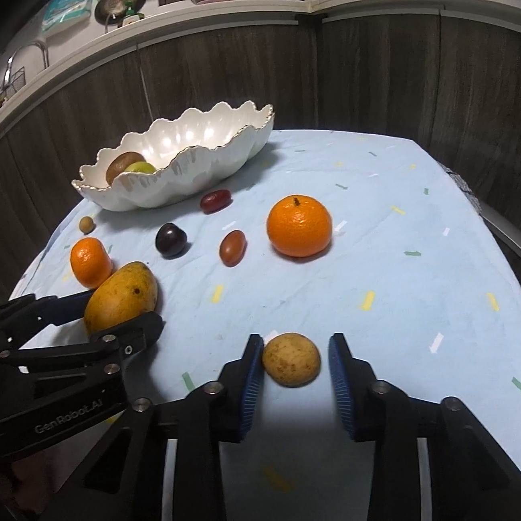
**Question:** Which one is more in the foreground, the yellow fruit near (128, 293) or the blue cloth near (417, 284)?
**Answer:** yellow fruit

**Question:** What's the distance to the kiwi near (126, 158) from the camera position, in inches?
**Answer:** 9.6

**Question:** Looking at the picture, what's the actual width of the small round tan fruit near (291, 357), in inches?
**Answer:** 1.0

